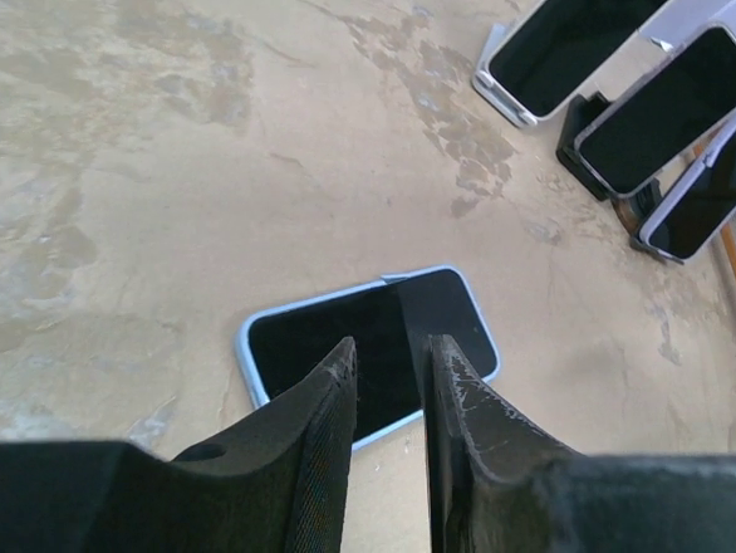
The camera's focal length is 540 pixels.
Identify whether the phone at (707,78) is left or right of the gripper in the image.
right

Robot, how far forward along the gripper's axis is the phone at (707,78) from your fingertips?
roughly 32.3 cm

